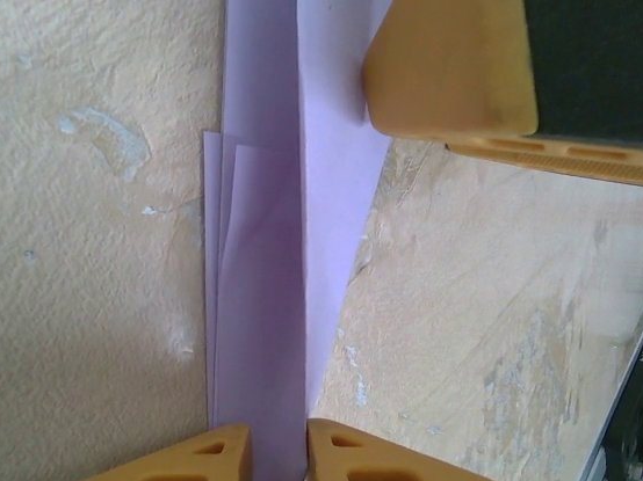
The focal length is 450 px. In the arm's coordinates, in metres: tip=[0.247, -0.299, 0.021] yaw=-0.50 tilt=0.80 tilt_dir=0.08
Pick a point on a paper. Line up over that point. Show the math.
Paper: pixel (264, 290)
Going straight down, the gripper lands at: (274, 440)
Gap right in the picture ≈ -0.002 m
Gap up in the picture ≈ 0.032 m
Picture right, in the arm's axes = (cos(yaw), sin(yaw)) = (cos(-0.50), sin(-0.50)) = (0.878, -0.479)
Picture up, in the arm's axes = (-sin(yaw), cos(yaw)) = (0.479, 0.878)
Move = gap right × picture right + gap up × picture up = -0.002 × (0.878, -0.479) + 0.032 × (0.479, 0.878) = (0.014, 0.029) m
Target = tip + move = (0.247, -0.299) + (0.014, 0.029) = (0.261, -0.270) m
Distance to move = √(0.014² + 0.029²) = 0.032 m
Lined up to begin with (within 0.02 m)? 0.032 ≥ 0.02, so no
